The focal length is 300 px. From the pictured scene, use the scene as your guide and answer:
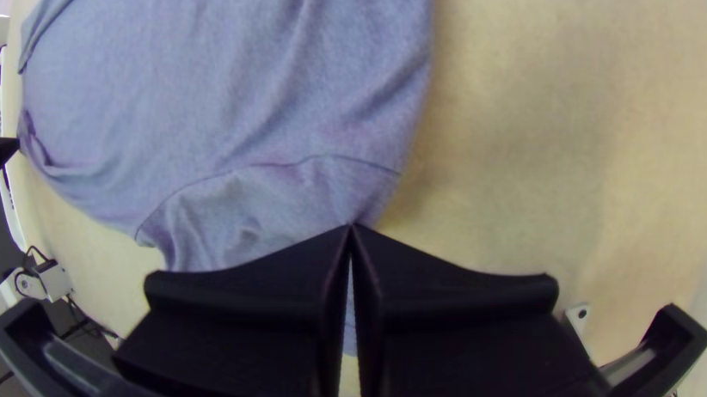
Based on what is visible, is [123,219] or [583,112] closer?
[583,112]

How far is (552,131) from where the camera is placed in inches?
5.37

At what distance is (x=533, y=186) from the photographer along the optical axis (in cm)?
14.9

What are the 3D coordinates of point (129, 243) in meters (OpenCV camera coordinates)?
(-0.222, 0.055, 0.232)

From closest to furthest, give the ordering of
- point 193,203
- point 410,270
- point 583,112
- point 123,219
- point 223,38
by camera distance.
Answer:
point 410,270 → point 583,112 → point 223,38 → point 193,203 → point 123,219

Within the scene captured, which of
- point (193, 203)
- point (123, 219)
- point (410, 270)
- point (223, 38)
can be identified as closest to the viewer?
point (410, 270)

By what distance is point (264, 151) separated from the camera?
6.53 inches

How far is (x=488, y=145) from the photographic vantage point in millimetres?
146

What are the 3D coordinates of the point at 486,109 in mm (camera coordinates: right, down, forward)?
(71, -45, 141)

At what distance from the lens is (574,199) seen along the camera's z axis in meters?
0.146

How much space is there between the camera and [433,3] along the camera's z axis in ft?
0.404

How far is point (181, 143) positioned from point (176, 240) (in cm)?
7.3

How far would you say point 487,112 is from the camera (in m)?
0.141

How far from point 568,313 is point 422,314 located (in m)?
0.211

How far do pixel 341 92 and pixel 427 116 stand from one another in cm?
4.7

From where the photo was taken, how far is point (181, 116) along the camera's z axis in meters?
0.174

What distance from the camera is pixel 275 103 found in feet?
0.514

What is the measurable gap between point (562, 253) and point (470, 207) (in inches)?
3.10

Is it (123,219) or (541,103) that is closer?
(541,103)

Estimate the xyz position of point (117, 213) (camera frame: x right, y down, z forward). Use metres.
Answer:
(-0.219, 0.024, 0.212)

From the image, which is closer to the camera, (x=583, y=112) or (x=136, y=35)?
(x=583, y=112)

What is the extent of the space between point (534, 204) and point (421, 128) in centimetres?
8.3

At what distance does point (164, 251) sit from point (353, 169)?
168 millimetres
